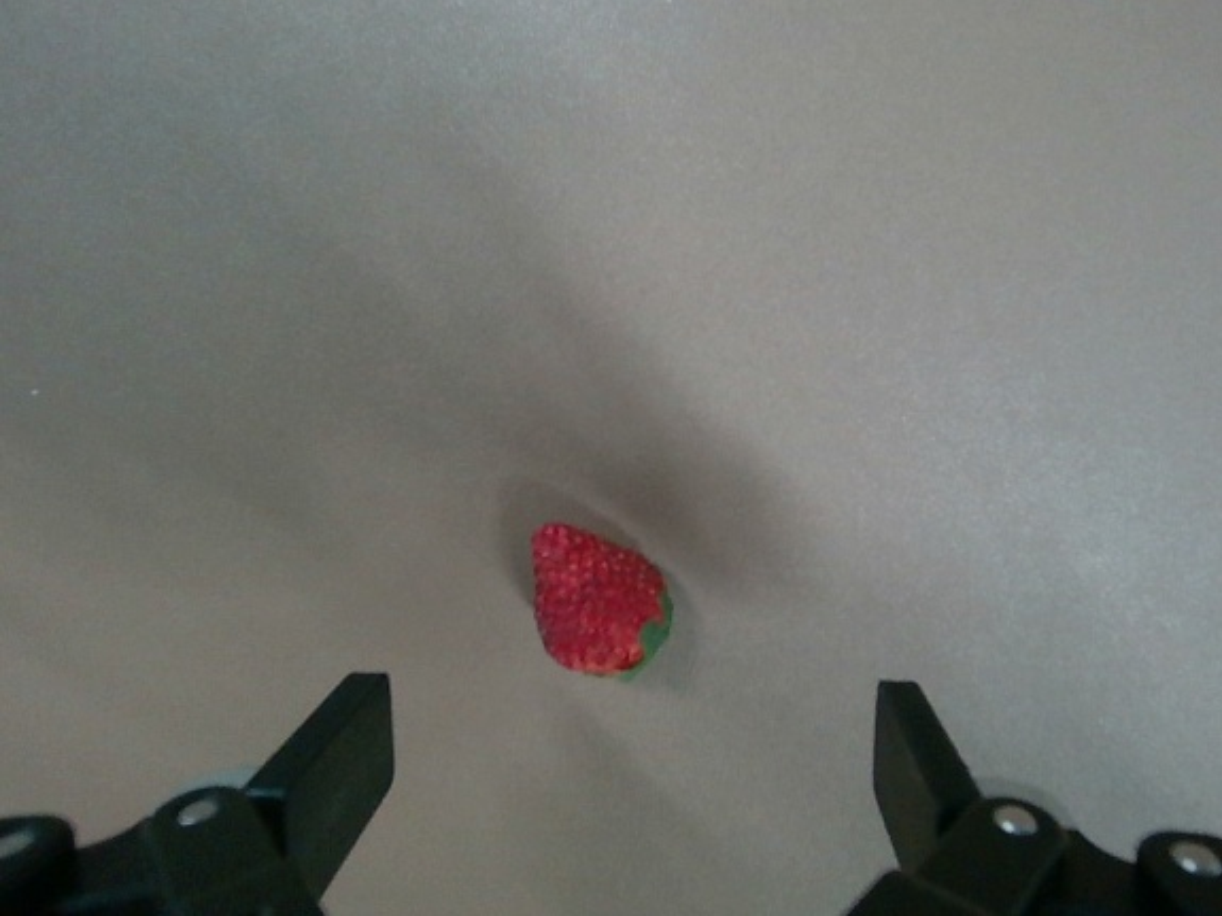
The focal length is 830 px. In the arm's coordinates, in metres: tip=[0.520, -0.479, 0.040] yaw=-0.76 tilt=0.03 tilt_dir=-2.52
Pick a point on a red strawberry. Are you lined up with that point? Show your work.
Red strawberry: at (602, 606)
Where the gripper would land: (643, 670)
Offset right in the picture ≈ -0.008 m
Offset up in the picture ≈ 0.016 m
Picture right, in the arm's axes = (cos(yaw), sin(yaw)) = (cos(-0.76), sin(-0.76)) = (0.725, -0.689)
Picture up, in the arm's axes = (-sin(yaw), cos(yaw)) = (0.689, 0.725)
Move = offset right × picture right + offset up × picture up = -0.008 × (0.725, -0.689) + 0.016 × (0.689, 0.725) = (0.005, 0.017) m
Goal = tip + move = (0.520, -0.479) + (0.005, 0.017) = (0.525, -0.462) m
Length of the move = √(0.005² + 0.017²) = 0.018 m
Lined up (within 0.02 m)? 0.018 < 0.02, so yes
